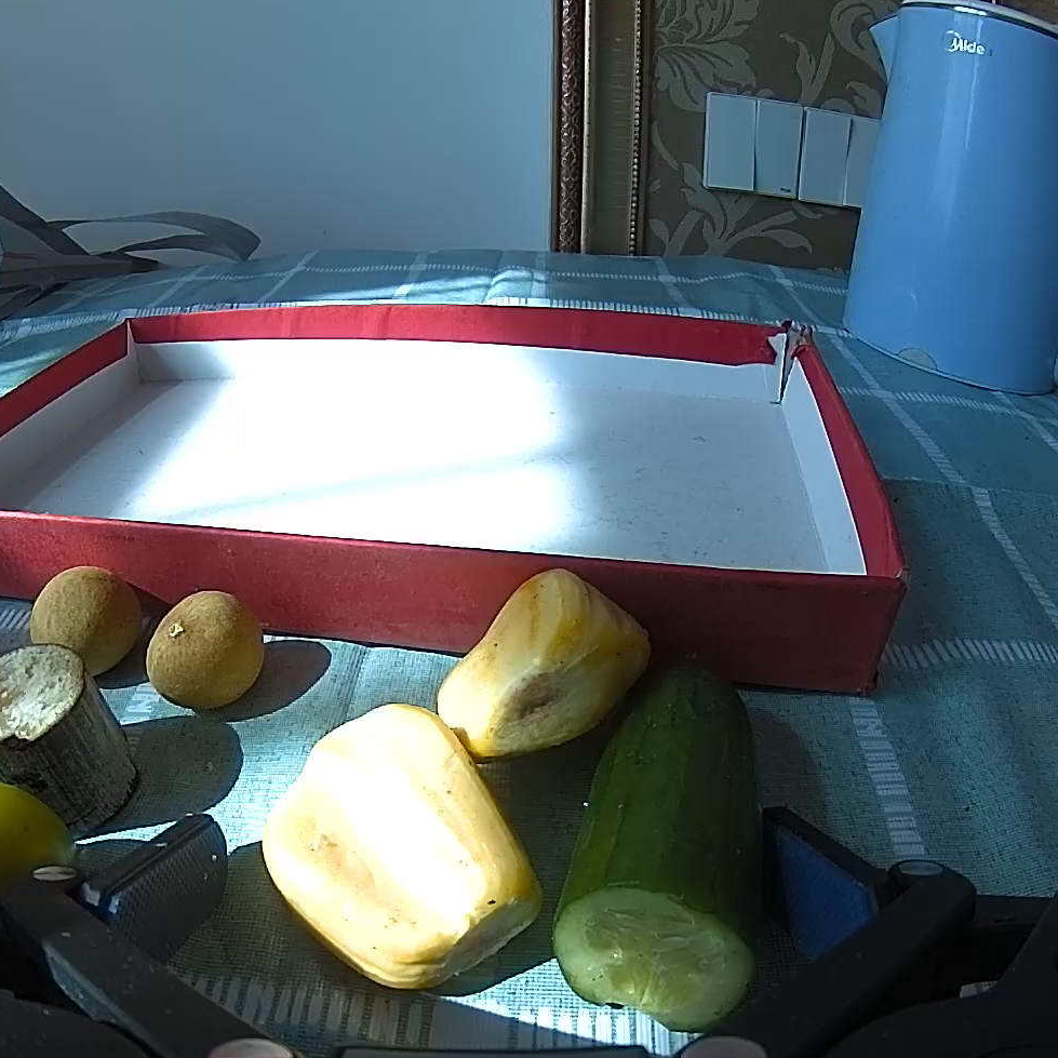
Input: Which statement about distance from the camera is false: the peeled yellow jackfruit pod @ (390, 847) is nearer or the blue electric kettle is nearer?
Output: the blue electric kettle is nearer
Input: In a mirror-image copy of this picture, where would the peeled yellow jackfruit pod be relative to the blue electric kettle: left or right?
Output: right
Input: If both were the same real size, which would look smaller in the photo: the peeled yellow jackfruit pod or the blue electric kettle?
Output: the blue electric kettle
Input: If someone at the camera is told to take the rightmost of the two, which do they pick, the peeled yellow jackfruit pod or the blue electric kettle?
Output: the blue electric kettle
